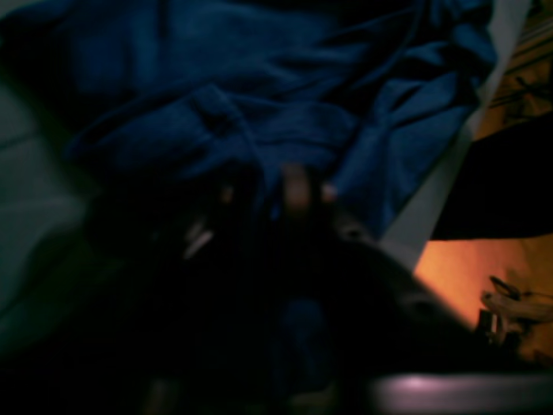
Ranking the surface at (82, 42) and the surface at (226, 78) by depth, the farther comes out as the surface at (226, 78).
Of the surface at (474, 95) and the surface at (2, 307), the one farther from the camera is the surface at (474, 95).
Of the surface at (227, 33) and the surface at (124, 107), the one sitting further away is the surface at (227, 33).
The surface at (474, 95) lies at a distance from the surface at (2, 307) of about 32 cm.
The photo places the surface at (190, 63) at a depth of 13 cm.
